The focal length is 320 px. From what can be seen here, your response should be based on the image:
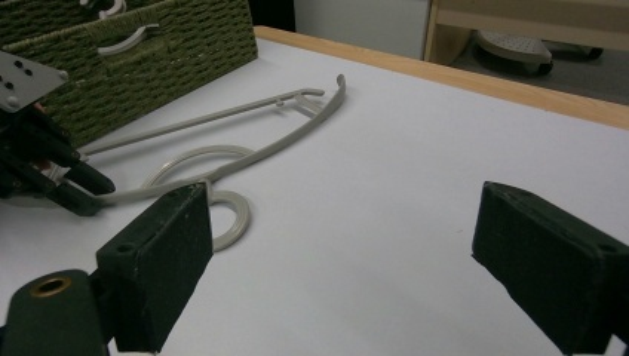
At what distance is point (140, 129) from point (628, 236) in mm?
497

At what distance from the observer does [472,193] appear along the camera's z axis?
0.285 metres

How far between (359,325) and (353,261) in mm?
48

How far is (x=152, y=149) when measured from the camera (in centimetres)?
37.6

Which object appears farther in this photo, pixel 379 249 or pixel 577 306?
pixel 379 249

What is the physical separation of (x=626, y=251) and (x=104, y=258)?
100 mm

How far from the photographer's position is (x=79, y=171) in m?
0.300

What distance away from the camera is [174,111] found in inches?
17.14

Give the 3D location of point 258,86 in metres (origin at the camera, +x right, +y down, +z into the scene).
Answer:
(-0.080, -0.131, 0.466)

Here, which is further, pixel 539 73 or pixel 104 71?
pixel 539 73

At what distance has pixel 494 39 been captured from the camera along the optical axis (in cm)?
164.0

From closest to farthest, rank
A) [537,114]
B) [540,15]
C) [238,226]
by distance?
[238,226]
[537,114]
[540,15]

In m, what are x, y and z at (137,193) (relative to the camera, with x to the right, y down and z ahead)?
(-0.170, 0.015, 0.310)

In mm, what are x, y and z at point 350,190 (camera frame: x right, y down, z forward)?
(34, 12, 301)

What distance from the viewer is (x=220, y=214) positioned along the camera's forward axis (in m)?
0.293

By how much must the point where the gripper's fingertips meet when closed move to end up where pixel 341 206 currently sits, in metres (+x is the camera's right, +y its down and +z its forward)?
(0.016, 0.020, 0.175)

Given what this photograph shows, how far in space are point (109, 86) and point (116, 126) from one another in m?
0.050

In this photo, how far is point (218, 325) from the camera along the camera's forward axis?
21.9 centimetres

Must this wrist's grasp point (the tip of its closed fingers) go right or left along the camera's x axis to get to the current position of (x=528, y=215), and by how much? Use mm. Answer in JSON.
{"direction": "right", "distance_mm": 43}

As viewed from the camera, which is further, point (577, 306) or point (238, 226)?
point (238, 226)

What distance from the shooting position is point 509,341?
196 millimetres

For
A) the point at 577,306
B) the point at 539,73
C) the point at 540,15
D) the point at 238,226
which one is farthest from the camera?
the point at 539,73

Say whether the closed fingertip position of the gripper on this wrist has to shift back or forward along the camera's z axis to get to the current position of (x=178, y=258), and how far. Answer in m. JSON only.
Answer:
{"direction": "back", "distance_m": 0.035}

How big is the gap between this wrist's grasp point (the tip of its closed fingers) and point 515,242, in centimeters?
5.3

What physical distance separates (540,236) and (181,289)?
0.086 meters

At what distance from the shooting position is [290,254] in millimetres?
256

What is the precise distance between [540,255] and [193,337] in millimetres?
213
